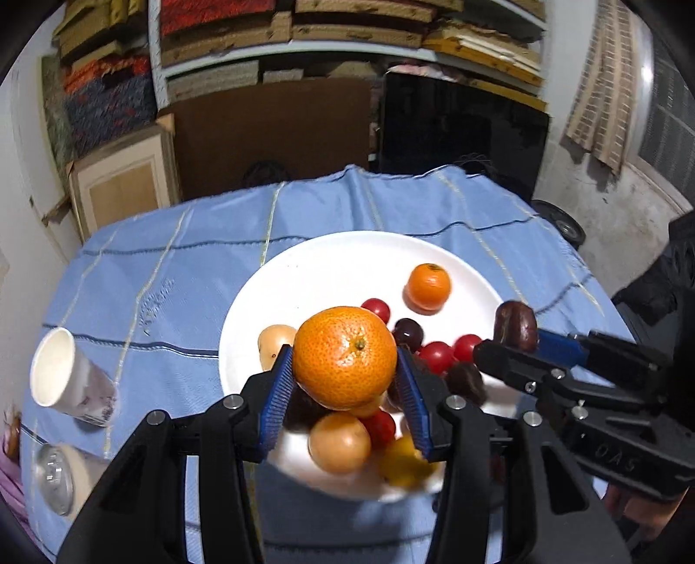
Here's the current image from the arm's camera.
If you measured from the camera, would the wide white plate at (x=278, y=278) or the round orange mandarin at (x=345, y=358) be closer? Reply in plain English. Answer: The round orange mandarin, by the look of it.
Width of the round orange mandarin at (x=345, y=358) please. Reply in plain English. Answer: roughly 43 mm
